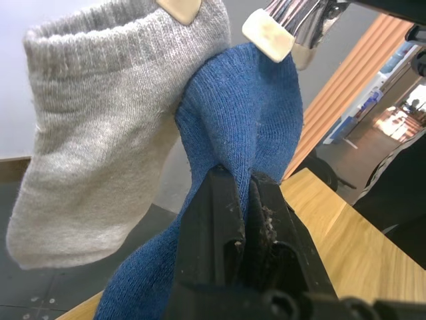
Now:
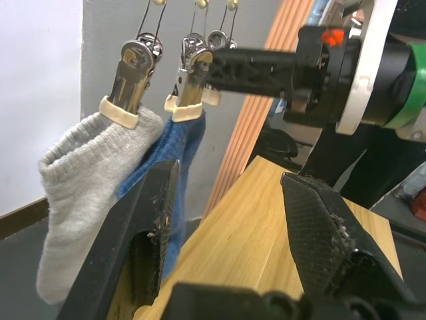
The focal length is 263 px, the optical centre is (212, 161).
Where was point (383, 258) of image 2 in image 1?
on the gripper
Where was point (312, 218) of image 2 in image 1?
on the gripper
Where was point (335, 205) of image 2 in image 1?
on the gripper
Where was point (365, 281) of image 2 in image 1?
on the gripper
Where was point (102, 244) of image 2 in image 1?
on the gripper
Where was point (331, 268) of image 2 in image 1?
on the gripper
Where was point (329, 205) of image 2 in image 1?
on the gripper
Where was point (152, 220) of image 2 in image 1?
on the gripper
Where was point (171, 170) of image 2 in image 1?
on the gripper
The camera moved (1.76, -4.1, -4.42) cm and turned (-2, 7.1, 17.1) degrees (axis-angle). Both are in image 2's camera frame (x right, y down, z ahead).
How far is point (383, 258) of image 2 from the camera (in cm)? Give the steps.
In image 1: it moves with the camera, so can't triangulate
Depth by eye: about 6.0 cm
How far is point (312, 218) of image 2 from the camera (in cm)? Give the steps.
In image 1: it moves with the camera, so can't triangulate
Depth by eye: about 7.7 cm
